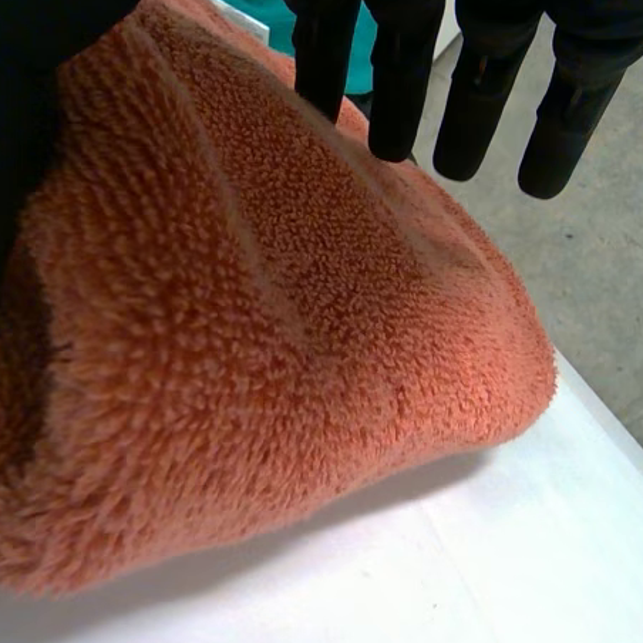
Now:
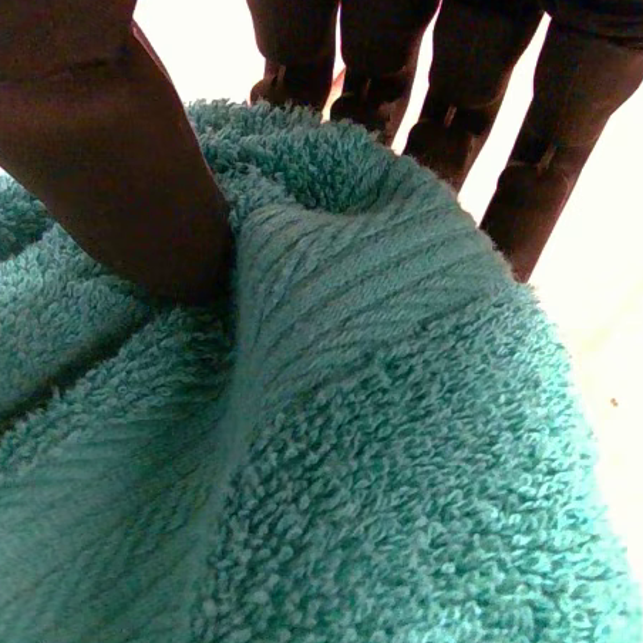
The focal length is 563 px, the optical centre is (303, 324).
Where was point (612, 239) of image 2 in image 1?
out of view
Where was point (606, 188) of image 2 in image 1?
out of view
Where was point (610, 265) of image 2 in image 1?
out of view
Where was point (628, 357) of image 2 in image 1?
out of view
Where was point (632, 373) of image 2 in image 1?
out of view
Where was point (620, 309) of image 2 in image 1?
out of view
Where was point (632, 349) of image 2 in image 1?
out of view
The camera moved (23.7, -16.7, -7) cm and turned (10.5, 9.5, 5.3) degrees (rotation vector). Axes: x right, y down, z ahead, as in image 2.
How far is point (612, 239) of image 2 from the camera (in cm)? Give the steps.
Same point in image 1: out of view, so can't triangulate
Estimated depth ≈ 64.5 cm
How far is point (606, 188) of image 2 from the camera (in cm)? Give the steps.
Same point in image 1: out of view, so can't triangulate
Estimated depth ≈ 66.3 cm
